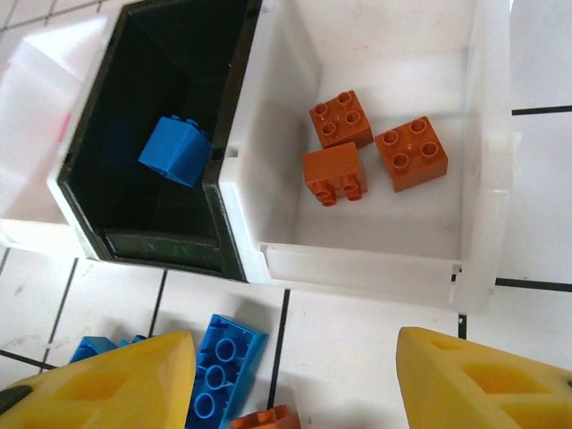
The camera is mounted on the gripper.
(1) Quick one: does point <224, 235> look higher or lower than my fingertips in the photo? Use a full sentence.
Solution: In the photo, point <224, 235> appears higher than the fingertips.
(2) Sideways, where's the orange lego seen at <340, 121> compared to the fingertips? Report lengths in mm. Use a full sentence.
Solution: The left/right displacement of the orange lego seen at <340, 121> relative to the tool tip is 32mm right.
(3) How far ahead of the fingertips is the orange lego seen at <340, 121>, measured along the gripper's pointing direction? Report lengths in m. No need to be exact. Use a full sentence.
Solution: The forward offset of the orange lego seen at <340, 121> from the gripper's fingertips along the tool axis is 0.16m.
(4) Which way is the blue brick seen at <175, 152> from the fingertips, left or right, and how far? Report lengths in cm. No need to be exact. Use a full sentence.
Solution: I need to move sideways to line up with the blue brick seen at <175, 152>, and the move is 8cm left.
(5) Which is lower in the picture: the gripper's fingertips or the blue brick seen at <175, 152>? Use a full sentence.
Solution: The gripper's fingertips are lower in the picture.
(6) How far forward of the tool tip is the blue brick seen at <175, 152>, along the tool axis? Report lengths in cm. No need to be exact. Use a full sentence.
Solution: The gripper's remaining advance to be level with the blue brick seen at <175, 152> is 18cm.
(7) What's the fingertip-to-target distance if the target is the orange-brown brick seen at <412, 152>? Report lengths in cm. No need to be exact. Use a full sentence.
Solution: The orange-brown brick seen at <412, 152> is located 14cm from the end effector's fingertips.
